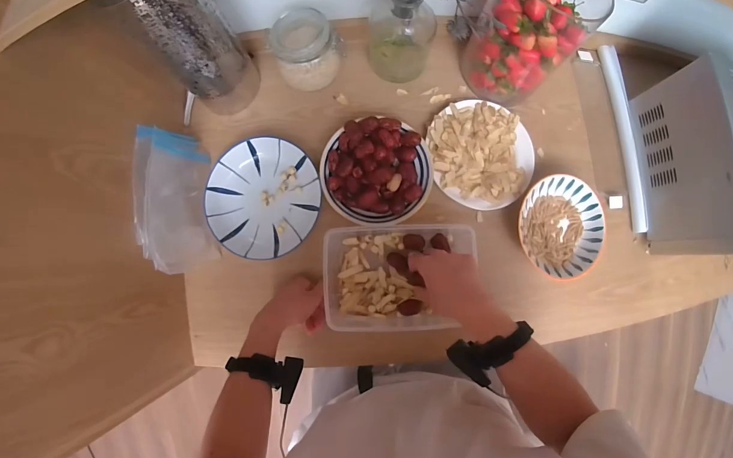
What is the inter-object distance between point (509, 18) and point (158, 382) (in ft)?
2.384

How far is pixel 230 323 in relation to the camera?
606mm

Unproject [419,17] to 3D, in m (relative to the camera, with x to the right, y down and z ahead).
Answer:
(0.077, -0.312, 0.477)

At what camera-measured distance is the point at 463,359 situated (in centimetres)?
43.5

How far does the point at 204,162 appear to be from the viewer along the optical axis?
613 mm

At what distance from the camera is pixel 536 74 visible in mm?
498

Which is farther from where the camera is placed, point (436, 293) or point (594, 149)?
point (594, 149)

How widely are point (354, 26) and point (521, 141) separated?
13.86 inches

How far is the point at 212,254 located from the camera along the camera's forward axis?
1.990 feet

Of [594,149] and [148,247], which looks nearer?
[148,247]

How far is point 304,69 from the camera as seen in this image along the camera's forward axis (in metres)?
0.536

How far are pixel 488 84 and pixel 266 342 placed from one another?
1.784 feet

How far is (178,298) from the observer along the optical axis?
0.580m

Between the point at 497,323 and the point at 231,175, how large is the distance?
0.467 m

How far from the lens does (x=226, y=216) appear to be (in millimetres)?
598

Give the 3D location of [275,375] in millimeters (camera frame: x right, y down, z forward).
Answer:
(-129, 207, 482)

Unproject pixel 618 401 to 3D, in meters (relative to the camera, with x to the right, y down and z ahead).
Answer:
(1.239, 0.856, 1.364)

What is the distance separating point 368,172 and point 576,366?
4.817 ft

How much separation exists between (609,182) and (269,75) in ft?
2.226

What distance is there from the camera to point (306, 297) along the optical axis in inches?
21.79
